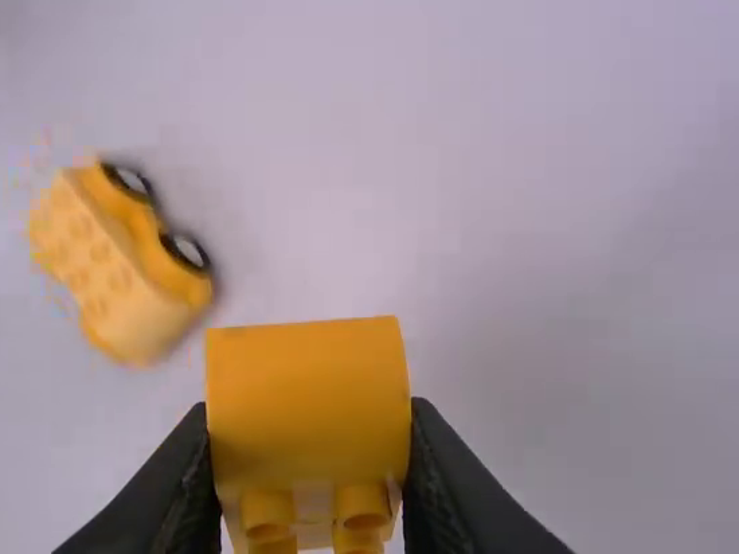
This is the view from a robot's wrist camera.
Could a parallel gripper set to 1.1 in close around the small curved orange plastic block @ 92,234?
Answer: nope
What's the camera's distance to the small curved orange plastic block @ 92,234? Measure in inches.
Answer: Its depth is about 9.0 in.
